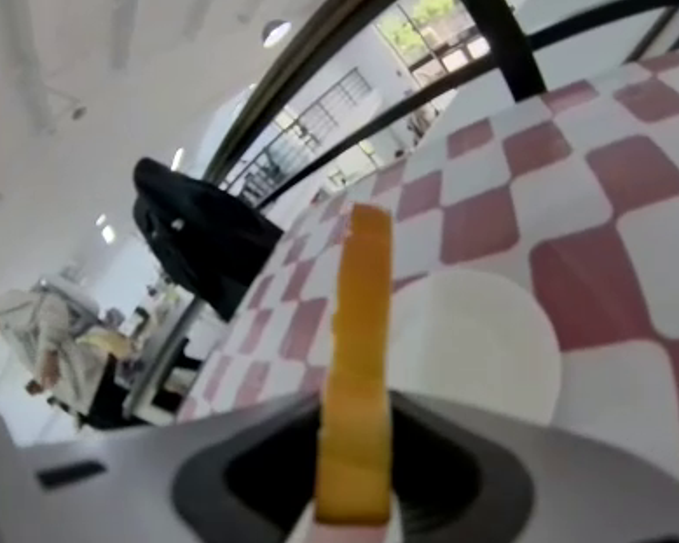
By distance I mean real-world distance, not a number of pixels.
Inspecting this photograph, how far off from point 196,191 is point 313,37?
0.424 meters

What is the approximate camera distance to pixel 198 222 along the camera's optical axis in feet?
1.887

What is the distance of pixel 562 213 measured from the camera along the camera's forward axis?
15.3 centimetres

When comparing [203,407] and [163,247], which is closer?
[203,407]

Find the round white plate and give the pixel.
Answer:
(480, 343)

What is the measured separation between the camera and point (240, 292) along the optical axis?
2.489 ft

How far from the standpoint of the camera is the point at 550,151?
0.621 feet

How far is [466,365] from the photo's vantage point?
151 millimetres

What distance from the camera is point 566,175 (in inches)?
6.48

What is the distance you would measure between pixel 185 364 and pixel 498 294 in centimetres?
111.0

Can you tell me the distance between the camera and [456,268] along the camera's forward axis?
20.1cm

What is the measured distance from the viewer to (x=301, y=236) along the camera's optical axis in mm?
522

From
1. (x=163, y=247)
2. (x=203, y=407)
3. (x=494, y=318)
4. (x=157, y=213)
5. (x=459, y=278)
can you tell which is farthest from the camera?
(x=163, y=247)

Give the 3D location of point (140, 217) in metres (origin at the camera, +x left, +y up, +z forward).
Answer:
(0.649, 0.172, 0.739)

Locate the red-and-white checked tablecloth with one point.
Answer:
[662, 227]

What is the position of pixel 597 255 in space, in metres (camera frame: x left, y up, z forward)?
(-0.158, 0.009, 0.120)

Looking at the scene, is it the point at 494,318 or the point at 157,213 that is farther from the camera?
the point at 157,213

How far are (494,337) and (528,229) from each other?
0.292 feet

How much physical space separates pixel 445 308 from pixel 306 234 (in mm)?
361
